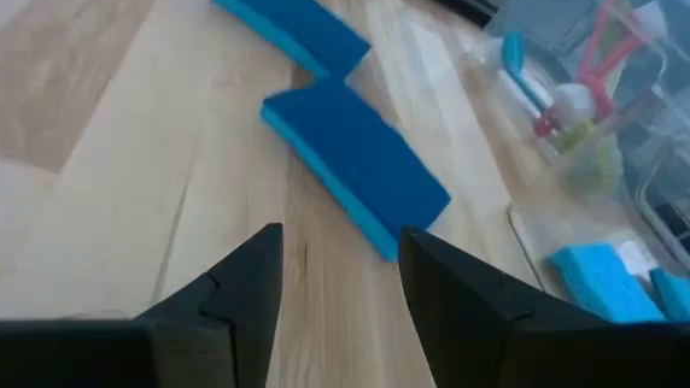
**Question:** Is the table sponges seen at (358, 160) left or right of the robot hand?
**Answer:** right

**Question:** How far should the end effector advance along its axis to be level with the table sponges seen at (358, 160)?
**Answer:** 4.1 in

